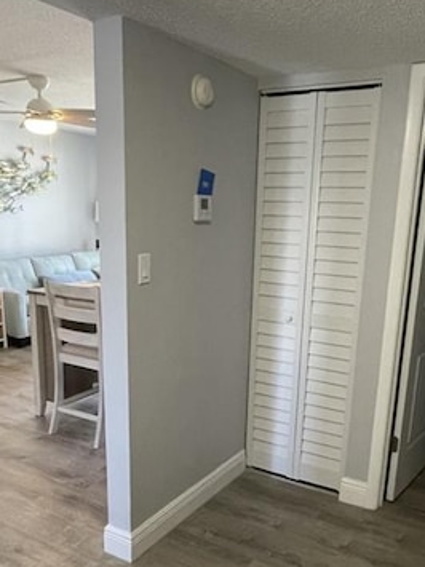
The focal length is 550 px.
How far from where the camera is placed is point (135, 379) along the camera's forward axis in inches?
85.9

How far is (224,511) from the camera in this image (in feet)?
8.62

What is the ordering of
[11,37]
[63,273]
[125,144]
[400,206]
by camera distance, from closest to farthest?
1. [125,144]
2. [400,206]
3. [11,37]
4. [63,273]

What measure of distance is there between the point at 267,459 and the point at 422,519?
0.87 m

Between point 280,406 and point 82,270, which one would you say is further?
point 82,270

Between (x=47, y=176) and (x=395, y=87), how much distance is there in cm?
498

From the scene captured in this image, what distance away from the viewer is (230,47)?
7.72 feet

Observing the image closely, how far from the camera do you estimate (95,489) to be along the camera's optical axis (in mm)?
2815

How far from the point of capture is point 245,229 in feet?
9.51

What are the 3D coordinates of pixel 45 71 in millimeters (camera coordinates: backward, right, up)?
(-4091, -1163, 1437)

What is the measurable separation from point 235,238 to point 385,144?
2.66 ft

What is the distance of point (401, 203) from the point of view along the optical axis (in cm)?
254

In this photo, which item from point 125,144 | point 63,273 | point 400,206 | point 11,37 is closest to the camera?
point 125,144

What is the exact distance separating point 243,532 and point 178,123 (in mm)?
1819

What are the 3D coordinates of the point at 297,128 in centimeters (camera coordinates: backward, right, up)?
(-284, 42, 74)

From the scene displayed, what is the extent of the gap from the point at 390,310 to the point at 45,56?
2.65 m

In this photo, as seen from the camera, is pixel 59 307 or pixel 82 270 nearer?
pixel 59 307

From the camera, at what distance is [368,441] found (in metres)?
2.69

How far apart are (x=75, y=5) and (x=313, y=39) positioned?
874 mm

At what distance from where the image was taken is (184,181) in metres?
2.36

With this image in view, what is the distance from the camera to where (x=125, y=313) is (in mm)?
2115

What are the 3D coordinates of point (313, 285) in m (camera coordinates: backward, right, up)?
(-2.85, 0.52, -0.03)

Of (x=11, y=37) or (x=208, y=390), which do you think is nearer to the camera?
(x=208, y=390)
